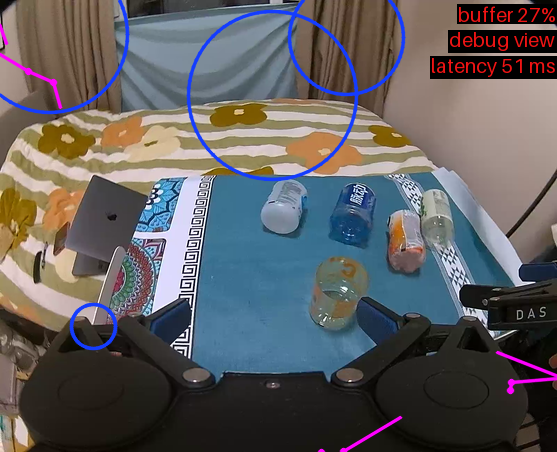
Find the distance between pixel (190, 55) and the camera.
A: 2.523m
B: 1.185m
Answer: B
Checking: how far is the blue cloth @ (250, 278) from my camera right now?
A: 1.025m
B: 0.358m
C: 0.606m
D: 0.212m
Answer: B
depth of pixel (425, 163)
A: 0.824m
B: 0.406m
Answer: A
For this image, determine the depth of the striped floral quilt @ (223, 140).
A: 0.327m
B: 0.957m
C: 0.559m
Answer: B
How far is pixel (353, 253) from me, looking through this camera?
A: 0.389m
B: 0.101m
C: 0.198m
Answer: A
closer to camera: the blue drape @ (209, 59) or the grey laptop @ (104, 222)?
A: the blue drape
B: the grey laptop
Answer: B
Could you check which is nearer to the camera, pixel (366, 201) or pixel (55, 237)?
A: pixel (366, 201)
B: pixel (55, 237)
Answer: A
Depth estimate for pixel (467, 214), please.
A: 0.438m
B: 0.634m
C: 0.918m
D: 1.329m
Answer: A
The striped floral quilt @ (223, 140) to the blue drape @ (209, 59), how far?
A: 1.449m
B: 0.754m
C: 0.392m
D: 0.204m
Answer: B
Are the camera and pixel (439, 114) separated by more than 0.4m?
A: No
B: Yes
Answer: B
